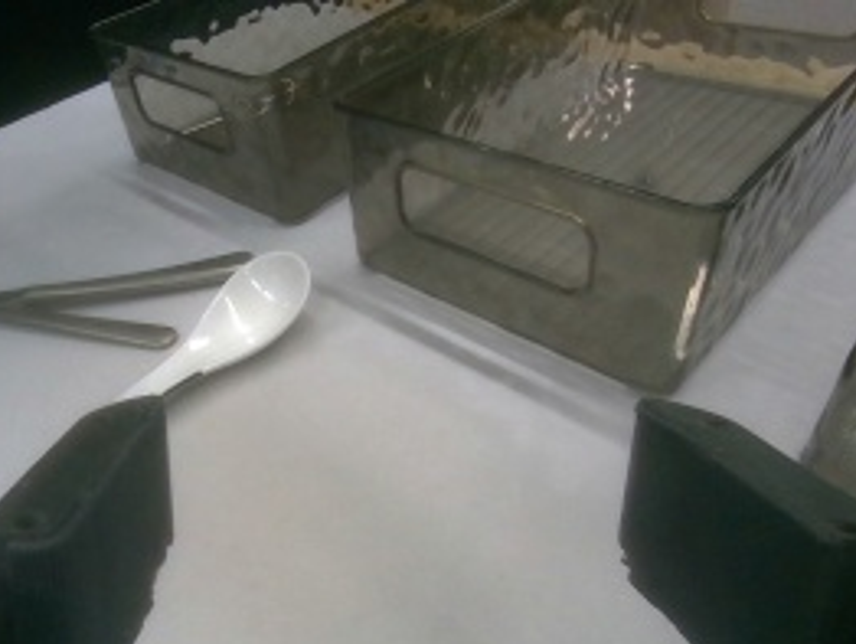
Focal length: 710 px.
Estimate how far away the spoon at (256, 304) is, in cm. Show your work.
Actual size ≈ 7.6 cm
Edges: (173, 388), (303, 258)
Size in pixels = √((303 - 173)² + (388 - 258)²) = 184 px
Depth = focal length · actual size / size in pixels = 710 · 7.6 / 184 = 29.3 cm
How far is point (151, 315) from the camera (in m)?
0.32
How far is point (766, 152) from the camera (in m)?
0.35
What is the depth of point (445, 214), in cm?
26.6
